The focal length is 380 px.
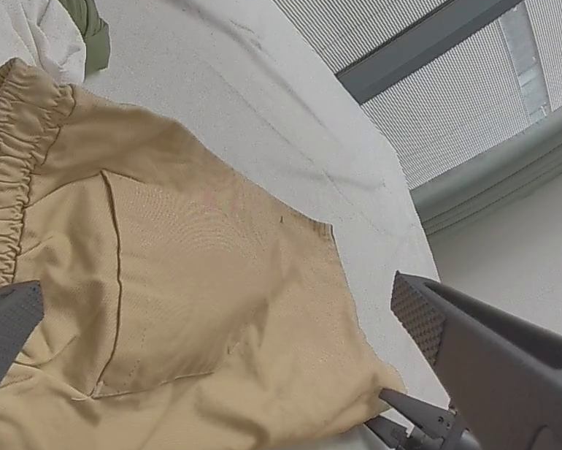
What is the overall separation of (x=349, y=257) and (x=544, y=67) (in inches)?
57.58

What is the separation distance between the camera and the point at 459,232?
2.03 meters

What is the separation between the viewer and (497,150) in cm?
171.2

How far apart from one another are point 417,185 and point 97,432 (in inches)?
75.52

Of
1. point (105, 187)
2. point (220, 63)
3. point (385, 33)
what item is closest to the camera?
point (105, 187)

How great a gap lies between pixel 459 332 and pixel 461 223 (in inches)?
85.41

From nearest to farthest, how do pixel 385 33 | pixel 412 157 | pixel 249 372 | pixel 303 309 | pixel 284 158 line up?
pixel 249 372 < pixel 303 309 < pixel 284 158 < pixel 385 33 < pixel 412 157

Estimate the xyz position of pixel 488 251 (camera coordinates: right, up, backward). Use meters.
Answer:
(1.065, -0.186, -1.933)

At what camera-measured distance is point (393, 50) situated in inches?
51.96

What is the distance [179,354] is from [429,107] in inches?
61.02

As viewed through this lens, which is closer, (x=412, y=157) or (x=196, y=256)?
(x=196, y=256)

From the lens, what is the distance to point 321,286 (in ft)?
1.46

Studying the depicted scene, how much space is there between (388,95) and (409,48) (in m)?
0.20

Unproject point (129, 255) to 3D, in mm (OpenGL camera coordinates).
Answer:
(-72, -17, -178)

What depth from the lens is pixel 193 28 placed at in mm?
443

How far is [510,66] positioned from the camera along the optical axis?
137.2 centimetres

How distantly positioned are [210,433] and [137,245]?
13.1 cm

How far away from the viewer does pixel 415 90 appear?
4.660 feet

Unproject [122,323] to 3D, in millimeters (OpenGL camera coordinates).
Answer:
(-68, -47, -163)

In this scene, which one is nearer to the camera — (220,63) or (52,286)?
(52,286)

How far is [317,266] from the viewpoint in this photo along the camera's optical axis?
0.46 m

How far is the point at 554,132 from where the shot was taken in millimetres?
1579

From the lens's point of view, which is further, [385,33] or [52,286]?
[385,33]
